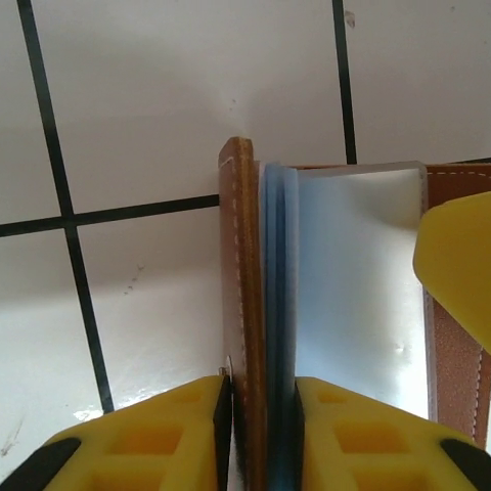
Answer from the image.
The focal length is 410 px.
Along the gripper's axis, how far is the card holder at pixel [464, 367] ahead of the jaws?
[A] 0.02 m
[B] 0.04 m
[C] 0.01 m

B

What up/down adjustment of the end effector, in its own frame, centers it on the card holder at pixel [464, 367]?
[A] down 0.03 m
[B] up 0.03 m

A

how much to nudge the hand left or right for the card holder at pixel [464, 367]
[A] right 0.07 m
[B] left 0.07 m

A

